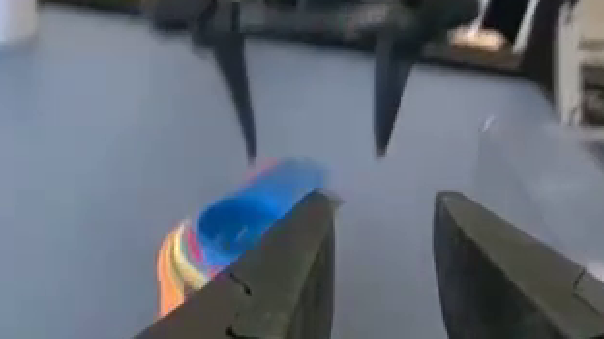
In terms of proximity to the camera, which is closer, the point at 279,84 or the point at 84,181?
the point at 84,181

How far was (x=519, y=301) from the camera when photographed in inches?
2.75

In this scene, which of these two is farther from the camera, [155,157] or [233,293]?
[155,157]

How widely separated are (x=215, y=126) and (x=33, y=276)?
0.223m

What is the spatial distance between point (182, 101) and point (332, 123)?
143 mm

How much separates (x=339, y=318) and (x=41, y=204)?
216mm

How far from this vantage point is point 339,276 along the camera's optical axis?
0.422 metres

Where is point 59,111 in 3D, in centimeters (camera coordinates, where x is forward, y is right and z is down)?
(54.6, -20.9, -5.1)

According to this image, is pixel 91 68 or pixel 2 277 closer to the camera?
pixel 2 277

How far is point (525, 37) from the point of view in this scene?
793 millimetres

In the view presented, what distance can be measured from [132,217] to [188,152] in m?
0.099

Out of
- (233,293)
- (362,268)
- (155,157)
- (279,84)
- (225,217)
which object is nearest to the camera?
(233,293)

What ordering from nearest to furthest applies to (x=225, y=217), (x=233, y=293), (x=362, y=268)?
1. (x=233, y=293)
2. (x=225, y=217)
3. (x=362, y=268)

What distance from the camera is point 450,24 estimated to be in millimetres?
348

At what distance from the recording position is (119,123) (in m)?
0.542

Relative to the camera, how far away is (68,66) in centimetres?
61.9

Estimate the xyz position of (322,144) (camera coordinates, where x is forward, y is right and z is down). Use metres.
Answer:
(0.567, 0.019, -0.024)

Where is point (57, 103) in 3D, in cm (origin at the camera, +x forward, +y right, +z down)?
(55.6, -21.5, -5.9)

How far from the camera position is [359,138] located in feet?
1.931

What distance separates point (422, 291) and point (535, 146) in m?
0.131

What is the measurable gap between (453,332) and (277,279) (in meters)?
0.036

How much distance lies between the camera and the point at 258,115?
1.959ft

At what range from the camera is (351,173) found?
1.745 feet
